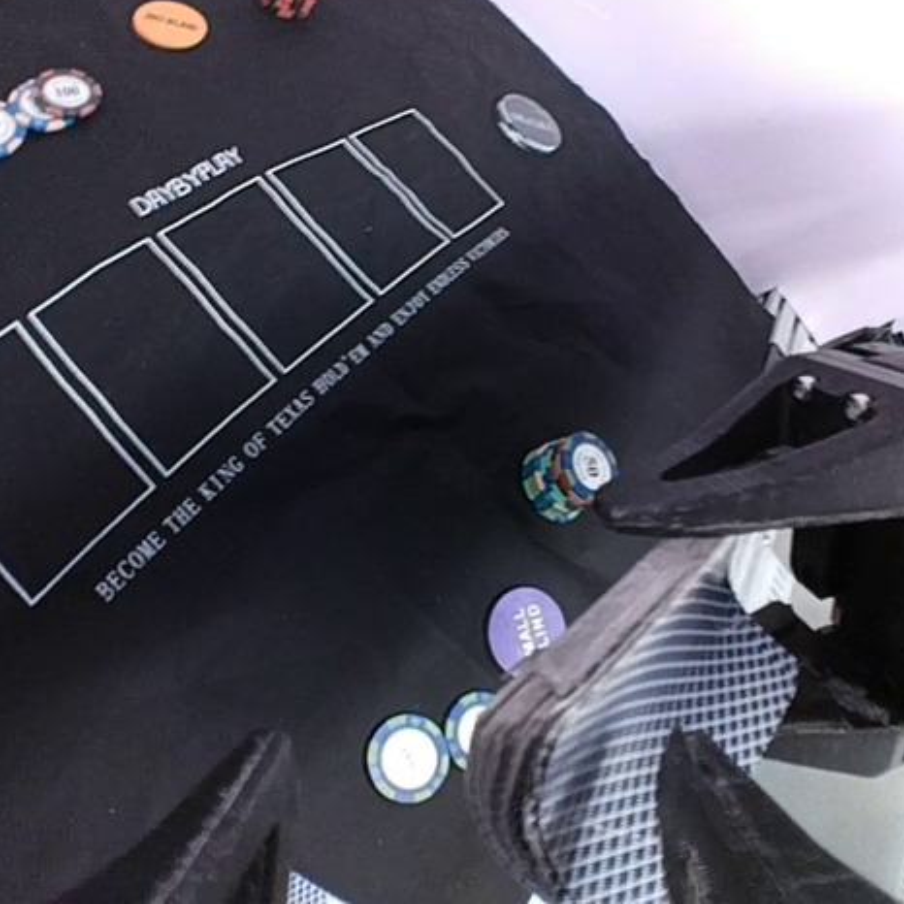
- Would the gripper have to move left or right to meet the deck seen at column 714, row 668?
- Right
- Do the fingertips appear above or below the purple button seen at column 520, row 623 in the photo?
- Below
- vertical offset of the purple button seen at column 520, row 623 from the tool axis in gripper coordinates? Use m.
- Down by 0.137m
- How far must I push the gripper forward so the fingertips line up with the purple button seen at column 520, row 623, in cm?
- Approx. 18.4cm
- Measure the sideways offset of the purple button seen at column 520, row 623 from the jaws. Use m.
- Right by 0.021m
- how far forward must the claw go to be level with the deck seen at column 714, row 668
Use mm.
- Approx. 28mm
